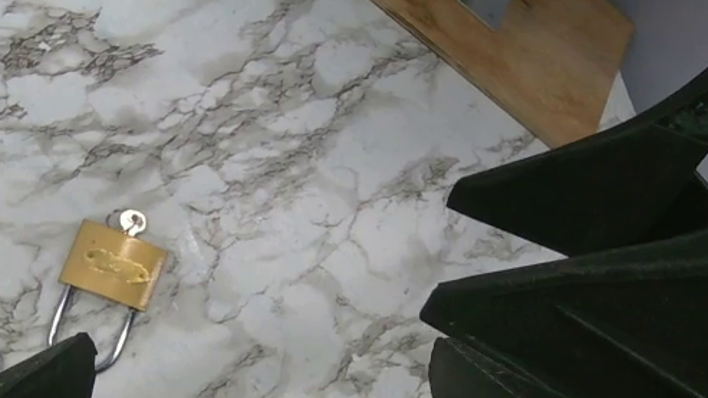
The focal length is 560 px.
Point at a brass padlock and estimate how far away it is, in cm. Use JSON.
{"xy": [114, 266], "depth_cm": 41.5}
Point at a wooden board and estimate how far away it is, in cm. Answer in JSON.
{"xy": [547, 65], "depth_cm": 62.4}
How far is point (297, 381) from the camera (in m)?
0.48
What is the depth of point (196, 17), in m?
0.49
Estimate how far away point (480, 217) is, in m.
0.24
